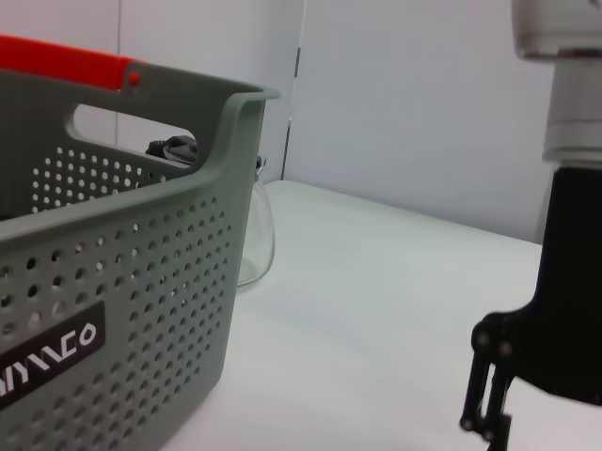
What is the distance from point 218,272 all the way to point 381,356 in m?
0.184

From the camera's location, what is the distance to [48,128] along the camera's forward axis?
42.2 cm

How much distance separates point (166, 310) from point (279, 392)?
0.137 meters

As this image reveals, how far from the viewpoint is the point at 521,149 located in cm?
82.0

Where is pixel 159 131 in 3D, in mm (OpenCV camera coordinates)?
(-153, -111, 648)

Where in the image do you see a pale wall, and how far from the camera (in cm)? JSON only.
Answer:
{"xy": [423, 94], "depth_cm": 85.1}

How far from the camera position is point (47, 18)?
1.578 ft

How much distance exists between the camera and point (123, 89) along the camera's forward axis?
1.294 ft

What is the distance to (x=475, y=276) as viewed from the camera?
2.109ft

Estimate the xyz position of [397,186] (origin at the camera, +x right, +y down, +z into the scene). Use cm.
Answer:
(16.0, -6.7, 89.7)

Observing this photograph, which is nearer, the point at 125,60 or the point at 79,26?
the point at 125,60

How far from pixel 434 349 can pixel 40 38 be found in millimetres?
413

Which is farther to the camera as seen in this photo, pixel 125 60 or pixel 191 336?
pixel 125 60

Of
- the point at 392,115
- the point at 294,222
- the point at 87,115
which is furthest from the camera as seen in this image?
the point at 392,115

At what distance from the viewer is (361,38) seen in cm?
86.5

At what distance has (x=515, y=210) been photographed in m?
0.843

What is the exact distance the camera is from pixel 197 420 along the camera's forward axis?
13.55 inches

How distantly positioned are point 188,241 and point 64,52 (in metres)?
0.213
